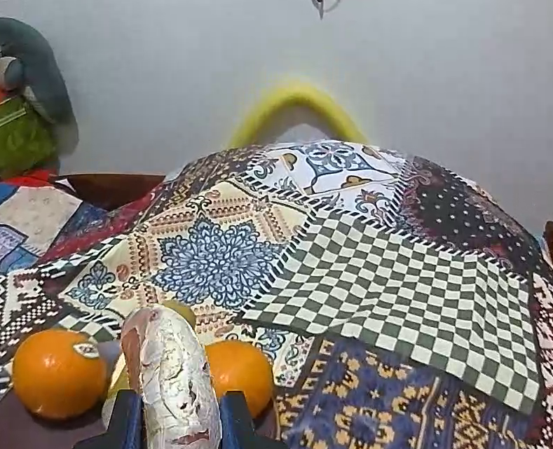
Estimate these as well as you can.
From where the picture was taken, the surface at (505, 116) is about 4.0 ft away.
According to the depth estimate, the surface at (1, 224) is 2.7 ft from the camera.
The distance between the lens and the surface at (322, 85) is 4.3 ft.
